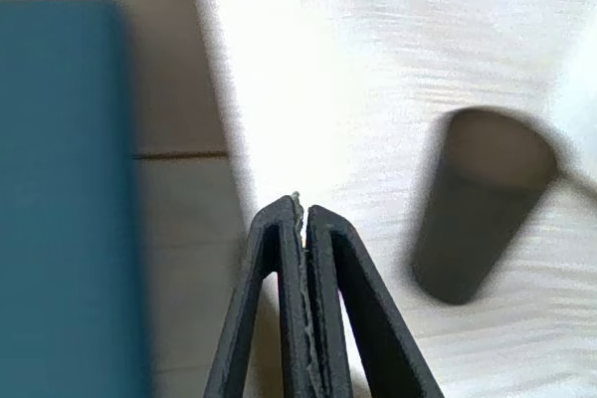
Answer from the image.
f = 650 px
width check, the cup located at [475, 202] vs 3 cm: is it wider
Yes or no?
yes
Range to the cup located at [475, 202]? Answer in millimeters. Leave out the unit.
373
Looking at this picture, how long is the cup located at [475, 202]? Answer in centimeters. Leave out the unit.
13.1
